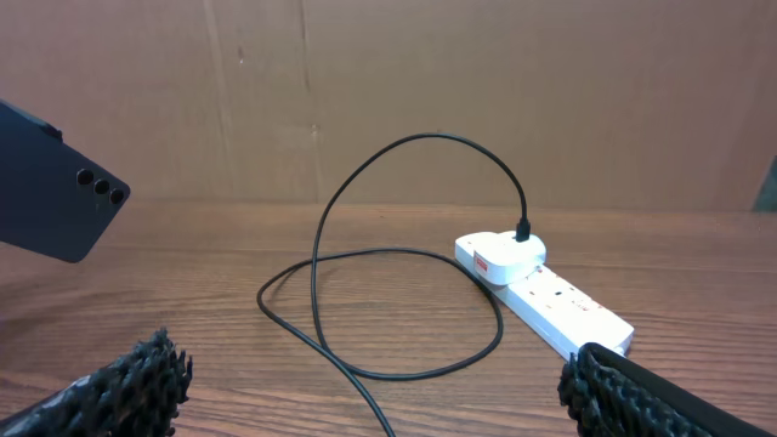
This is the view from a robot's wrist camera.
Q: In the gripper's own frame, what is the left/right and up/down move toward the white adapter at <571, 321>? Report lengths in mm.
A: The gripper should go 159 mm right and 151 mm down.
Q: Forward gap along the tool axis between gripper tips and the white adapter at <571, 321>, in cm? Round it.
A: Something like 20 cm.
